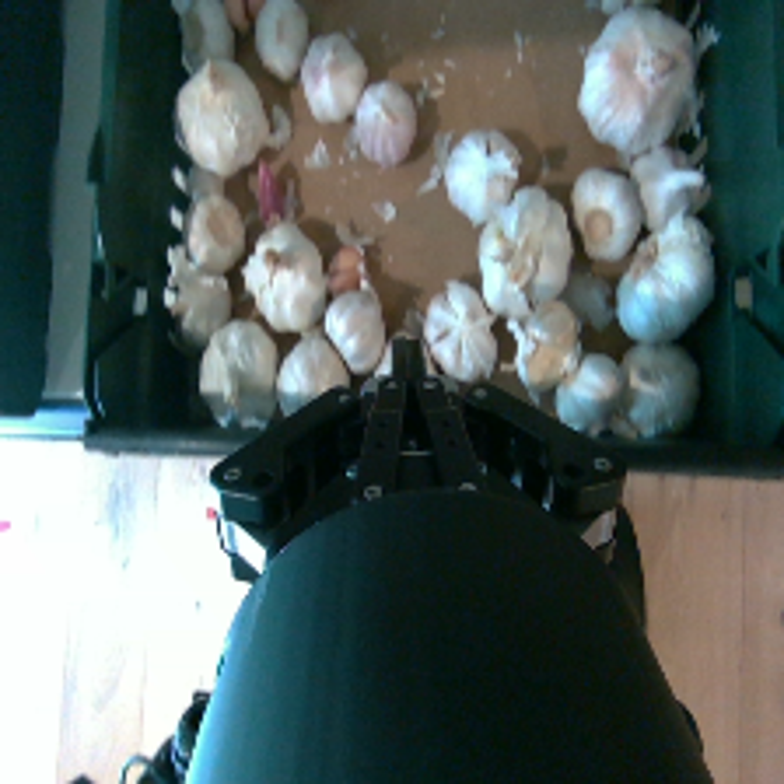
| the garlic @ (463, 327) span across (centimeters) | 4 |
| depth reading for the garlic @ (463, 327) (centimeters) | 28 |
